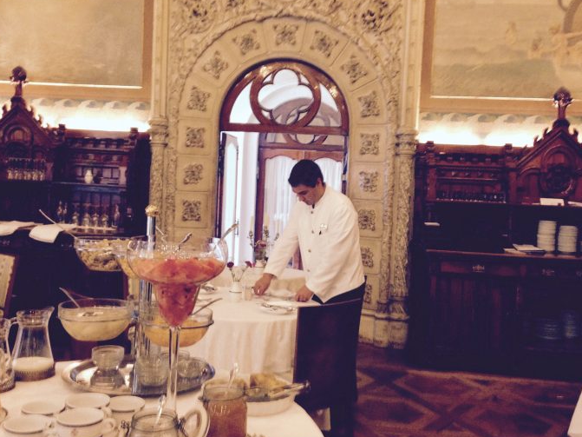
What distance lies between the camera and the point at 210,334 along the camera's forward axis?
287 centimetres

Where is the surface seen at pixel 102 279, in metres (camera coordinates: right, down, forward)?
(-1.95, 0.63, 5.51)

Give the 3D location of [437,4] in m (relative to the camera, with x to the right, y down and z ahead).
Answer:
(1.61, -2.34, 5.81)

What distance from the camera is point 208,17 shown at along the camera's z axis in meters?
5.95

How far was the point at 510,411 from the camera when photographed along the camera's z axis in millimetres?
4068

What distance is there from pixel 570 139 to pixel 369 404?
11.3 feet

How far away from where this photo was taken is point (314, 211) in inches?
146

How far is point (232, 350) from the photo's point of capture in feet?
9.35

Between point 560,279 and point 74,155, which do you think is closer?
point 560,279

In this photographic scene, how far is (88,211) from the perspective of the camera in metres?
5.93

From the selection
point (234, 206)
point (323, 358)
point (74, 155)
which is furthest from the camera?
point (234, 206)

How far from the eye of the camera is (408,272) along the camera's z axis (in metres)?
5.82

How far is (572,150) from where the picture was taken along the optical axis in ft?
17.9

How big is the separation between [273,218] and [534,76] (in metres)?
5.55

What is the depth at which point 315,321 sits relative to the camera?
2476 millimetres

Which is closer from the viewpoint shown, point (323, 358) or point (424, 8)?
point (323, 358)

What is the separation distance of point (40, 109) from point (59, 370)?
5.39m

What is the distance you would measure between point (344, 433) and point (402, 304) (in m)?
2.50

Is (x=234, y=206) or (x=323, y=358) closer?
(x=323, y=358)

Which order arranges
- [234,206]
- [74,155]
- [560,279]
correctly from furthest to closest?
[234,206] > [74,155] > [560,279]

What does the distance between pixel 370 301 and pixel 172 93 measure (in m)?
3.23

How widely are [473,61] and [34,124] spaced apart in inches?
194

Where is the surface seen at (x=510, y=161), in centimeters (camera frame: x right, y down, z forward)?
(223, -58, 542)
